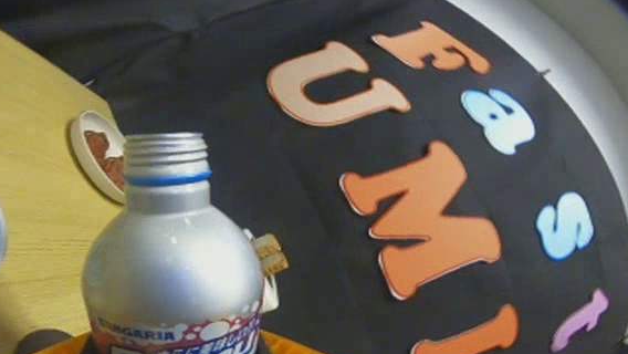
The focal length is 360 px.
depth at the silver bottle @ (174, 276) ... 9.2 cm
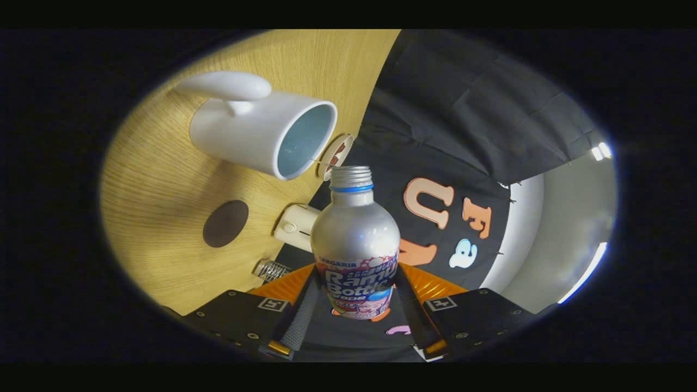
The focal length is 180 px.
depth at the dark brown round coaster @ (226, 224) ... 20.5 cm
